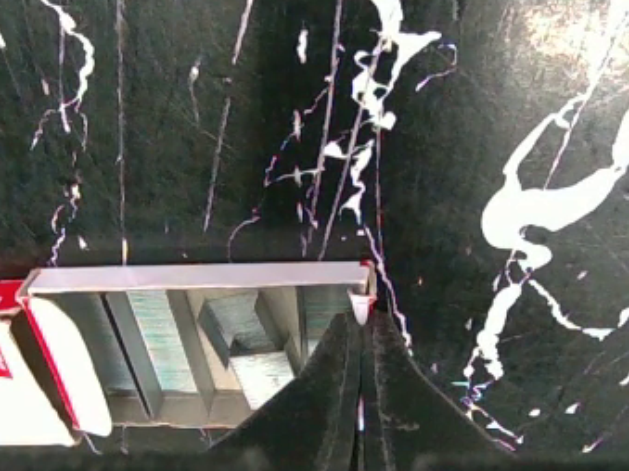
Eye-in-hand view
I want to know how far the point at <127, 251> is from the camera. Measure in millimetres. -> 147 mm
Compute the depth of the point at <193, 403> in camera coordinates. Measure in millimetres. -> 167 mm
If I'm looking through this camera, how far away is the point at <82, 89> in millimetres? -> 128 mm
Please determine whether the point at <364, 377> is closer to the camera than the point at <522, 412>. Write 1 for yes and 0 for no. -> 1
